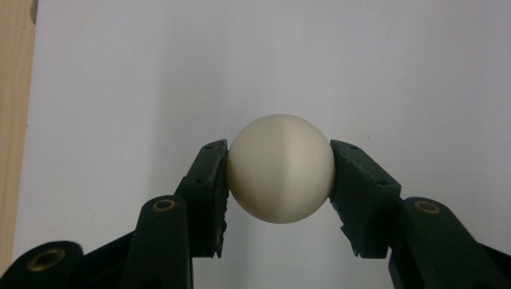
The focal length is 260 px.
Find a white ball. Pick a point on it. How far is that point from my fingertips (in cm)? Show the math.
Where the fingertips would meet: pixel (277, 162), depth ≈ 11.4 cm
White ball: pixel (281, 167), depth ≈ 7.5 cm
Forward = object depth - fingertip depth = 7.5 - 11.4 = -3.9 cm
Right of the fingertips ≈ -0.2 cm
Down from the fingertips ≈ -0.1 cm
Distance = √(forward² + right² + down²) = √((-3.9)² + (-0.2)² + (-0.1)²) = 3.9 cm
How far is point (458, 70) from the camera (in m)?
0.23
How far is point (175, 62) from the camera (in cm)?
27.9
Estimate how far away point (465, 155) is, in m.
0.22
